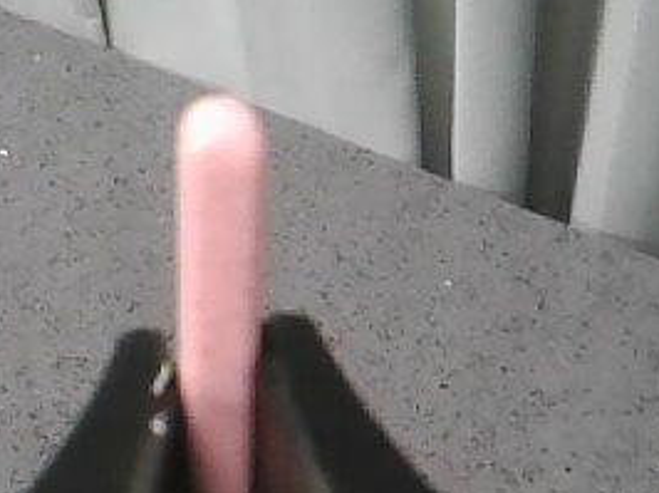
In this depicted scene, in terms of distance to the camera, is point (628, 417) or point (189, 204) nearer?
point (189, 204)

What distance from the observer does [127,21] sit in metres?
0.661

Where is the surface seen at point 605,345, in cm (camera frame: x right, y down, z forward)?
(11.1, 3.9, 52.3)

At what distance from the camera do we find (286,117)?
62.7cm

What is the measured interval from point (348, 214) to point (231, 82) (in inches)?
4.36

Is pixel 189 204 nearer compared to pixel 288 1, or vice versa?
pixel 189 204

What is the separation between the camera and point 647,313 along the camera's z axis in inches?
21.12

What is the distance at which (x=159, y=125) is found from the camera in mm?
625

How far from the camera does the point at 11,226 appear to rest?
22.52 inches

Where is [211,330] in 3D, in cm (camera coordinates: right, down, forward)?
(-1.0, 0.7, 10.3)

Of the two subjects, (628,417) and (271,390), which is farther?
(628,417)

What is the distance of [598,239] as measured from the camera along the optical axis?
0.567 meters

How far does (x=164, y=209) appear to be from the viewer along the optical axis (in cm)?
58.0

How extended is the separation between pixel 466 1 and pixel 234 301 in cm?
44.5

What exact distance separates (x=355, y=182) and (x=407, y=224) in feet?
0.118

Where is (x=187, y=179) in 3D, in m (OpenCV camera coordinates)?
(-0.011, -0.005, 0.097)

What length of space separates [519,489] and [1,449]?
0.197 metres

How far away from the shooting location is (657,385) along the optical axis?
20.05 inches

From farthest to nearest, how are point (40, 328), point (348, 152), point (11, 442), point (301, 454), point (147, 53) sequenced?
1. point (147, 53)
2. point (348, 152)
3. point (40, 328)
4. point (11, 442)
5. point (301, 454)

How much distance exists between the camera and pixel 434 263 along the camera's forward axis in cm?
55.6

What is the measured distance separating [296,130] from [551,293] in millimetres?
156

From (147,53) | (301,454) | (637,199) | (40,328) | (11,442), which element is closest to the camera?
(301,454)

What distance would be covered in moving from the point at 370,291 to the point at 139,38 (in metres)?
0.216
